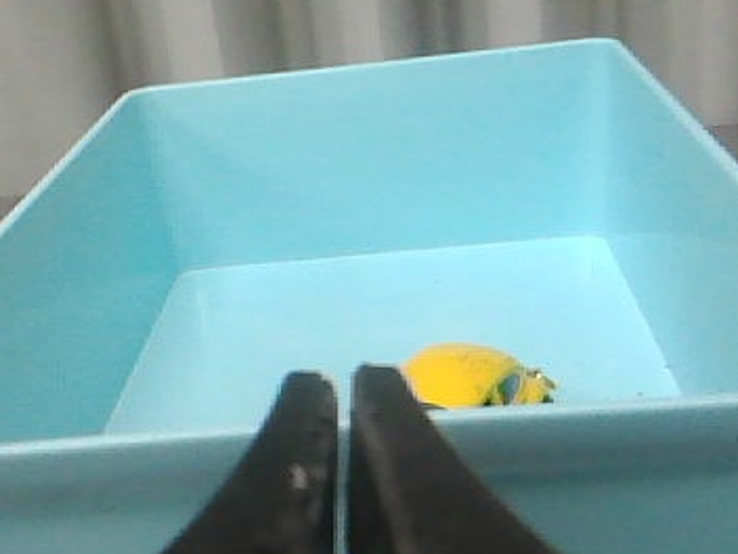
**In this picture, how far from the camera is point [684, 313]?**
Depth: 38.0 cm.

**How much distance separates the camera from point [604, 156]?**
Somewhere near 49.4 cm.

**how far is it point [504, 131] to point [541, 261]**
Roughly 6.6 cm.

